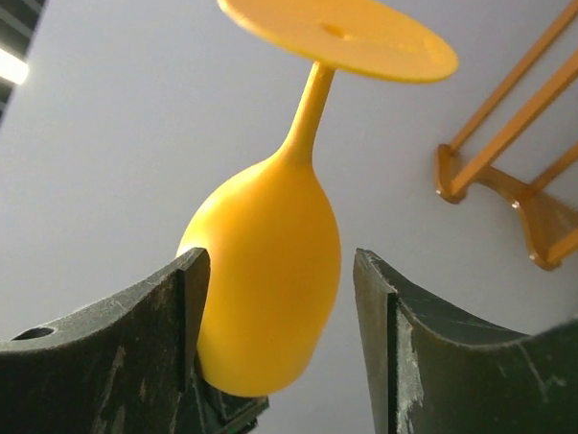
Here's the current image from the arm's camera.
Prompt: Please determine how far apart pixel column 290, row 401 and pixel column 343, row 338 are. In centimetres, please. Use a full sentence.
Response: The distance of pixel column 290, row 401 from pixel column 343, row 338 is about 13.2 centimeters.

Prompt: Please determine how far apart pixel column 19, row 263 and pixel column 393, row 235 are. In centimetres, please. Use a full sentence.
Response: The distance of pixel column 19, row 263 from pixel column 393, row 235 is about 53.7 centimeters.

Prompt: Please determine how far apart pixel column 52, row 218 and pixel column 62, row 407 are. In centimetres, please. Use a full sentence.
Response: The distance of pixel column 52, row 218 from pixel column 62, row 407 is about 60.6 centimeters.

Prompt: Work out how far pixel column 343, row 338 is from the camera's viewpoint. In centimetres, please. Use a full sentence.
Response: By my estimate, pixel column 343, row 338 is 60.9 centimeters from the camera.

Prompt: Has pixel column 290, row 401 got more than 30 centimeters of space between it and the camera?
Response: yes

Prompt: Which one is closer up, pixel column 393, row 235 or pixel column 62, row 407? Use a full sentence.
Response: Out of pixel column 393, row 235 and pixel column 62, row 407, closest to the camera is pixel column 62, row 407.

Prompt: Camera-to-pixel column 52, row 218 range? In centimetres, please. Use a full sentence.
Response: Pixel column 52, row 218 has a depth from the camera of 58.5 centimeters.

